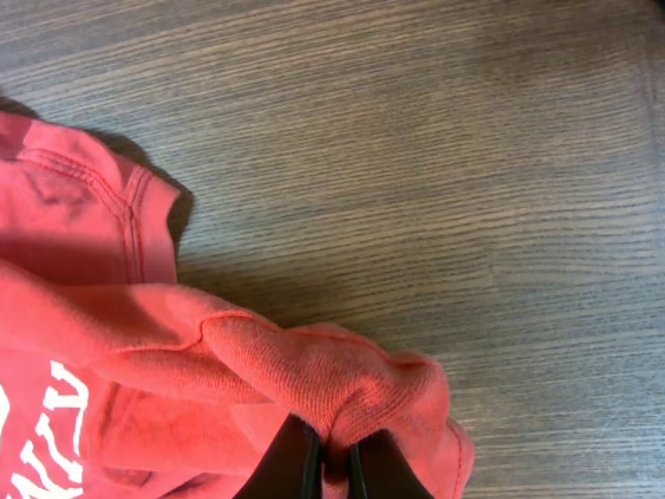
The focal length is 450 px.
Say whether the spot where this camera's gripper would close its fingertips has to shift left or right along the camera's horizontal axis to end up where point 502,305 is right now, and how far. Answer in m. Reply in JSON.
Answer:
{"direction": "right", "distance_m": 0.075}

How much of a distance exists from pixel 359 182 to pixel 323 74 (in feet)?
0.172

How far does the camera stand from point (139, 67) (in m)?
0.218

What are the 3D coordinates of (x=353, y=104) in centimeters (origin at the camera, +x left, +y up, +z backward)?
(-1.0, 6.6, -20.6)

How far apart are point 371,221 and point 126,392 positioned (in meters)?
0.133

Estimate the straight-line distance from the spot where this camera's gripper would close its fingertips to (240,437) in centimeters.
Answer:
11.1

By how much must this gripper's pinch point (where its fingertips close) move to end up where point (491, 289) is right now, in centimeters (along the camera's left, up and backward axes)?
(-7.0, 1.7, -10.8)

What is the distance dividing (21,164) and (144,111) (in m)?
0.065

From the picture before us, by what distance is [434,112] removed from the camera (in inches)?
7.94

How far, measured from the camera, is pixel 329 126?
0.208 meters

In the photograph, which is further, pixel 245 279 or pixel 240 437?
pixel 245 279

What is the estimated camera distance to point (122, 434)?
7.53 inches

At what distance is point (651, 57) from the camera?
0.189 metres

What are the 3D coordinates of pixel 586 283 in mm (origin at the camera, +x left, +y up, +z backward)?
(-113, -15, -197)

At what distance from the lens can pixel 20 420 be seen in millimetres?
214

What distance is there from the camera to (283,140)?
0.211 metres

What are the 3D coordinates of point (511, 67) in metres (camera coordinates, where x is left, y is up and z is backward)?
(-0.080, 0.081, -0.196)

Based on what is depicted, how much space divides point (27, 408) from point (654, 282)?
294 mm

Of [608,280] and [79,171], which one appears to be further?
[79,171]

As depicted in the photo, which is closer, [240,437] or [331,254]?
[240,437]

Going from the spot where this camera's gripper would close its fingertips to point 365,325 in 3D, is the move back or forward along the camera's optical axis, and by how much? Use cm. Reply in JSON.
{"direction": "forward", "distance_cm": 11.5}

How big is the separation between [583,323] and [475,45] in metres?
0.133

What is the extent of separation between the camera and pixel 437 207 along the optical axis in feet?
0.668

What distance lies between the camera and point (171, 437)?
0.189 meters

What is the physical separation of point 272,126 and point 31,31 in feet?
0.434
